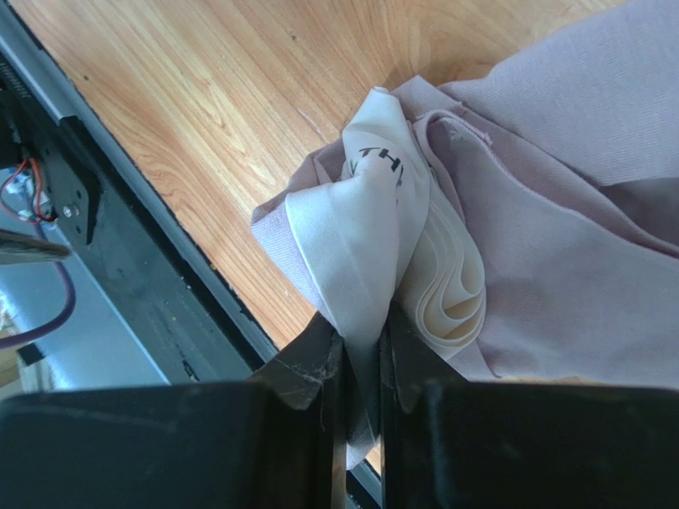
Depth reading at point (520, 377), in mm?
135 millimeters
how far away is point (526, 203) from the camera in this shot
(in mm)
110 millimeters
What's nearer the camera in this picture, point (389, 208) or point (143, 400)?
point (143, 400)
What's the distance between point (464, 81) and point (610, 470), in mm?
103 millimeters
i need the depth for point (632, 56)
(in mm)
84 millimeters
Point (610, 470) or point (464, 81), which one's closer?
point (610, 470)
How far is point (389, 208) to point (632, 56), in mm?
56 millimeters
